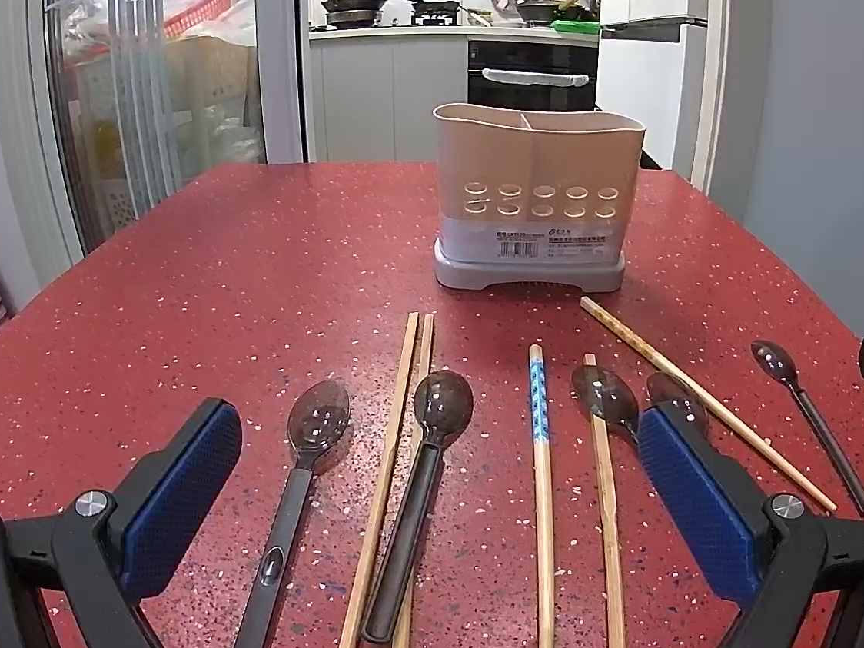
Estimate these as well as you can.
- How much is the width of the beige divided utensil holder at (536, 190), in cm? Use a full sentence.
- Edge to edge, the beige divided utensil holder at (536, 190) spans 14 centimetres.
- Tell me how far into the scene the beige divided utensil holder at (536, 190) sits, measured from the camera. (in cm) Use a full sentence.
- The beige divided utensil holder at (536, 190) lies at roughly 33 centimetres from the camera.
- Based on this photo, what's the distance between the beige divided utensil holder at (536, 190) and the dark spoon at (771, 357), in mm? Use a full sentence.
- The beige divided utensil holder at (536, 190) and the dark spoon at (771, 357) sit about 212 millimetres from each other.
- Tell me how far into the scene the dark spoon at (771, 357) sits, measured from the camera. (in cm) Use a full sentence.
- The dark spoon at (771, 357) is at a depth of 27 centimetres.
